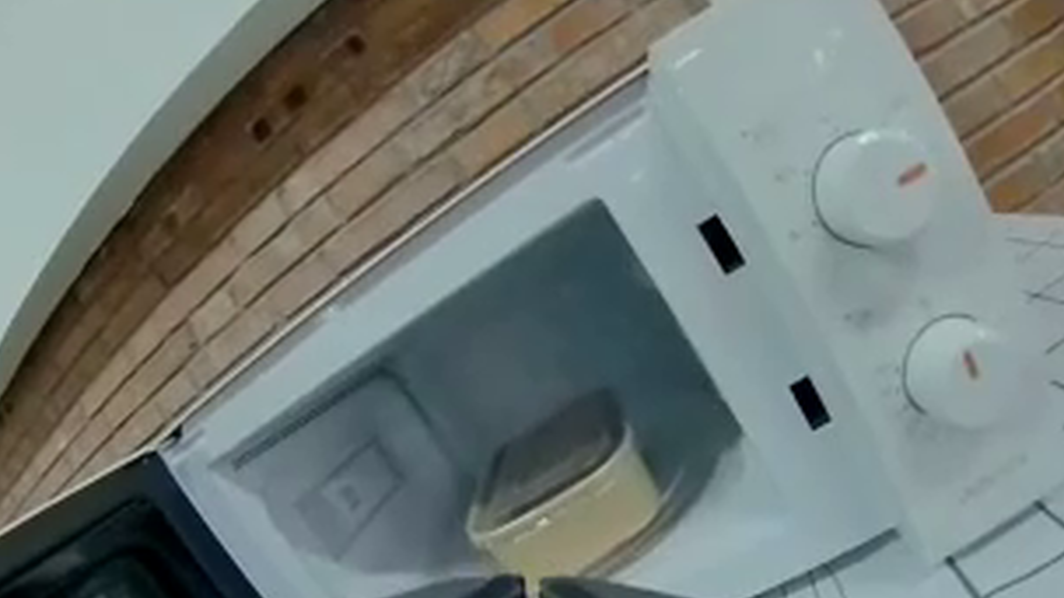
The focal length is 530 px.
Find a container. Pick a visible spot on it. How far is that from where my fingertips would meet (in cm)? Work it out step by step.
Where the fingertips would meet: pixel (490, 578), depth ≈ 10.7 cm
Container: pixel (568, 484), depth ≈ 28.2 cm
Forward = object depth - fingertip depth = 28.2 - 10.7 = 17.5 cm
Right of the fingertips ≈ 3.2 cm
Down from the fingertips ≈ 3.1 cm
Total distance = √(forward² + right² + down²) = √(17.5² + 3.2² + 3.1²) = 18.1 cm
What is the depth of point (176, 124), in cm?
65.9
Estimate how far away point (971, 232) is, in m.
0.152
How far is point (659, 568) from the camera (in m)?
0.254
